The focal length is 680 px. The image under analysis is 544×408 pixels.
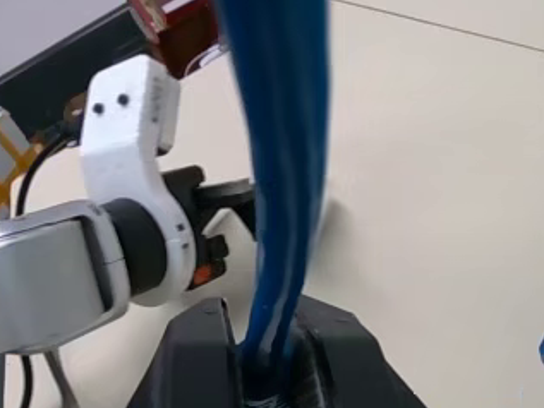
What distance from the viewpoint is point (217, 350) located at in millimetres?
76

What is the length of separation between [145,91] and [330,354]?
0.26 m

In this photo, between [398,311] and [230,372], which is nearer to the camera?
[230,372]

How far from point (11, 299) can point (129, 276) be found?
59 mm

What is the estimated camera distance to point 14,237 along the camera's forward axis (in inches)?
10.31

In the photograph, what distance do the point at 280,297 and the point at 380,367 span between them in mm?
13

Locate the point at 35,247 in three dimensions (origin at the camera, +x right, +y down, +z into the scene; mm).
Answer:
(-96, 18, 265)

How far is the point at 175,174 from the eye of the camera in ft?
1.11

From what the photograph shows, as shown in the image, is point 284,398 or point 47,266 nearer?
point 284,398

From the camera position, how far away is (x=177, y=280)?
1.037ft

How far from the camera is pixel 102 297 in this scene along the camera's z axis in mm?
290

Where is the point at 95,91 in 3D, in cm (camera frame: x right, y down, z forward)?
(-8.8, -5.6, 33.4)

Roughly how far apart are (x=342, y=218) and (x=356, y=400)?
310mm

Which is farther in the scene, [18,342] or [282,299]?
[18,342]

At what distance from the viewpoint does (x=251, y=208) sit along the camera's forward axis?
35.0cm

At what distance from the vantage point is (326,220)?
38.3 cm

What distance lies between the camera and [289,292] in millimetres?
73

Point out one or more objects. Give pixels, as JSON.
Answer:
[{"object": "cable", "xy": [268, 103]}]
